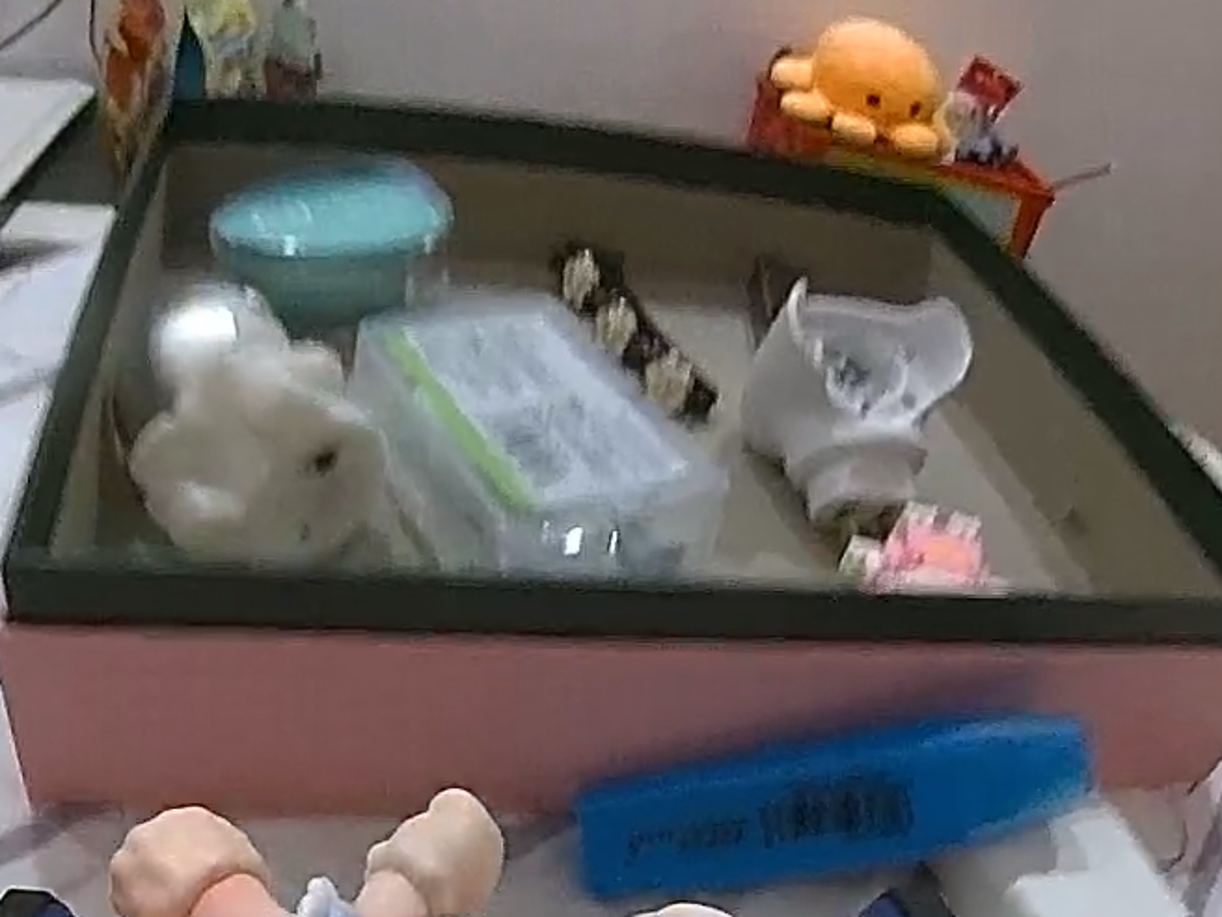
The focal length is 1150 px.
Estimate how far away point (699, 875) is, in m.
0.205
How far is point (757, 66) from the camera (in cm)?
124.9
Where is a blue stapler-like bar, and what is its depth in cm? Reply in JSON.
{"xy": [833, 809], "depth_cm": 20.1}
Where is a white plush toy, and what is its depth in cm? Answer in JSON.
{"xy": [244, 457], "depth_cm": 22.9}
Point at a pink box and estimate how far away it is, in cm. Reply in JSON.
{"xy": [638, 699], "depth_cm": 19.9}
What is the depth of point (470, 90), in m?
1.277
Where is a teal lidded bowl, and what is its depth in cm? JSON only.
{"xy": [330, 230], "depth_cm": 31.7}
